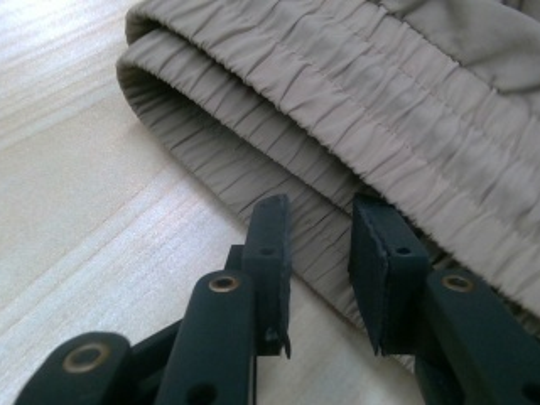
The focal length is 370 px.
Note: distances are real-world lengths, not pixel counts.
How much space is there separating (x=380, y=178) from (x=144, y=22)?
0.077m

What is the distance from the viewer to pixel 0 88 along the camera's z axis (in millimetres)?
124

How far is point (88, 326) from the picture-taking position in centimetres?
10.0

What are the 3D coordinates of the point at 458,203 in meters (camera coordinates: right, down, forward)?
(0.044, 0.000, 0.084)

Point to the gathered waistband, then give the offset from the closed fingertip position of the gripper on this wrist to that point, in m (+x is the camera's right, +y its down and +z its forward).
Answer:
[282, 159], offset (-0.011, -0.019, -0.014)

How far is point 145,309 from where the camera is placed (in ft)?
0.344

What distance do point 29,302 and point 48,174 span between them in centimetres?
3.9

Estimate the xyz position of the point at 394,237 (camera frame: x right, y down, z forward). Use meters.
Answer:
(0.026, 0.007, 0.075)

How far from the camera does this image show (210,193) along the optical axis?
10.8 centimetres

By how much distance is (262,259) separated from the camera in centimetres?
7.2

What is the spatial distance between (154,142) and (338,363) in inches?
3.46

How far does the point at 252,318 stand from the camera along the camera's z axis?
2.43 inches

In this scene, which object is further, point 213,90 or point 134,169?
point 134,169

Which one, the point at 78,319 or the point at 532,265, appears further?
the point at 78,319

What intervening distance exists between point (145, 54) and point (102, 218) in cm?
5.0

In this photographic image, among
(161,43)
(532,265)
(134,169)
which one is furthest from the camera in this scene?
(134,169)

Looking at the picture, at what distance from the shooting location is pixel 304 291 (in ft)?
0.331

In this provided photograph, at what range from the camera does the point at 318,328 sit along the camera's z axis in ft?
0.366
